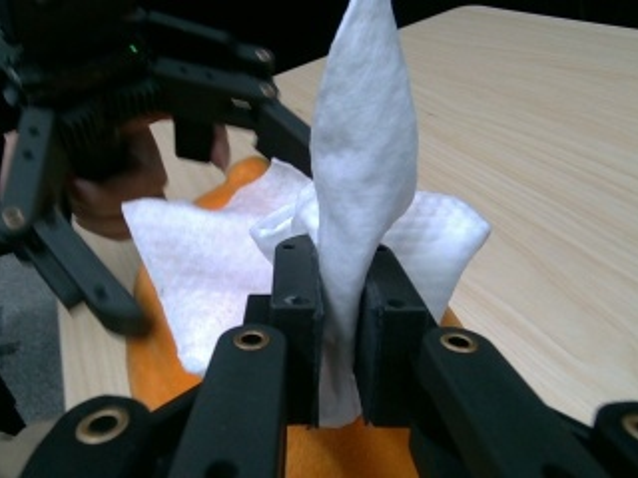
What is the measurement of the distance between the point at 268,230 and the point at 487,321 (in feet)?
0.513

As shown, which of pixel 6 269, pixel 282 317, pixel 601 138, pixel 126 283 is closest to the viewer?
pixel 282 317

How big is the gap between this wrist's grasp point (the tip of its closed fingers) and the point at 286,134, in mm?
80

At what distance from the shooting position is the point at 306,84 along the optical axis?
1.647ft

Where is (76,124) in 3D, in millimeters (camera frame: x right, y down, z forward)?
(-88, -42, 151)

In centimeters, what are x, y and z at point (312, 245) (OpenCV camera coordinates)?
(-0.2, 0.2, 9.6)

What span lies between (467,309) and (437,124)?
206 mm

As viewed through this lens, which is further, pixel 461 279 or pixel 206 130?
pixel 461 279

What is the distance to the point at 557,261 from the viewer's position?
0.824 ft

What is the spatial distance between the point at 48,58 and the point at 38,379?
1.225 metres

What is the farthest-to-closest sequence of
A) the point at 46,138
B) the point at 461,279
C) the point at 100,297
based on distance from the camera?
the point at 461,279
the point at 46,138
the point at 100,297

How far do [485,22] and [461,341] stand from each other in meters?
0.600

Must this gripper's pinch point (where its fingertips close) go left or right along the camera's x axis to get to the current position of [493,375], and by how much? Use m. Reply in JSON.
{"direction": "right", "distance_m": 0.024}

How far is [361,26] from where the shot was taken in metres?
0.070

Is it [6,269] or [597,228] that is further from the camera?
[6,269]

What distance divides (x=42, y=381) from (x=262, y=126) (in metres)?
1.223

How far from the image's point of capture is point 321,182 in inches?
3.22

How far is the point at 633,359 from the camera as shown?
203 mm

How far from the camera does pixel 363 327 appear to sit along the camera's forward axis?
0.084 meters

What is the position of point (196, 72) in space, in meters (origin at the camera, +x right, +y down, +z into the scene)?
(-0.050, -0.067, 0.172)

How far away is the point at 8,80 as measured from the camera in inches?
5.67

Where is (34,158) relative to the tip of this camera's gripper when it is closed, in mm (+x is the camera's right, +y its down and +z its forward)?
(-92, -33, 20)

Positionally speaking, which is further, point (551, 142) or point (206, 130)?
point (551, 142)

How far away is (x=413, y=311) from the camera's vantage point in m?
0.074

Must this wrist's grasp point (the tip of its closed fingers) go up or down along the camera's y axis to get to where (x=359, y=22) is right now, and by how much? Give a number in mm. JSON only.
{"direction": "up", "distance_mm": 41}

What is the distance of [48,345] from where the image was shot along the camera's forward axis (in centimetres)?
117.8

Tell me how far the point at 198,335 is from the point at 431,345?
67mm
